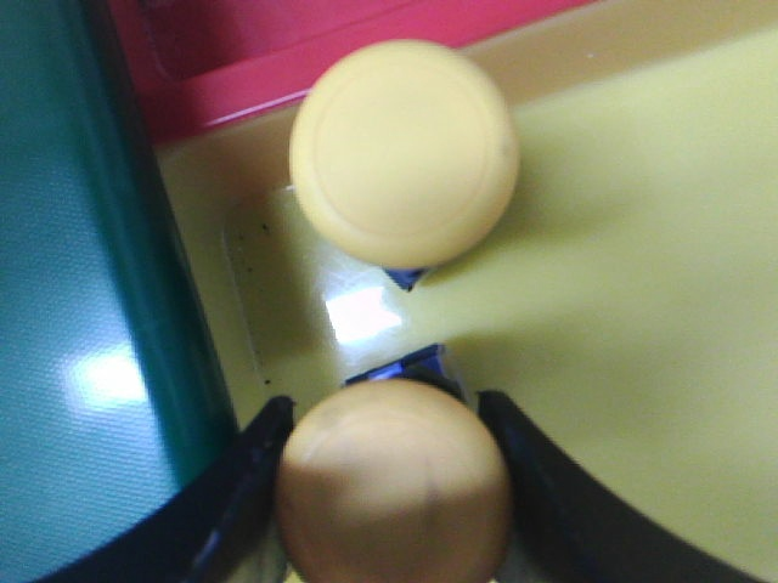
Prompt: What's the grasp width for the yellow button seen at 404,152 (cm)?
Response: Probably around 3.8 centimeters.

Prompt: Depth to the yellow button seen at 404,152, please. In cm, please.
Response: Roughly 9.9 centimeters from the viewpoint.

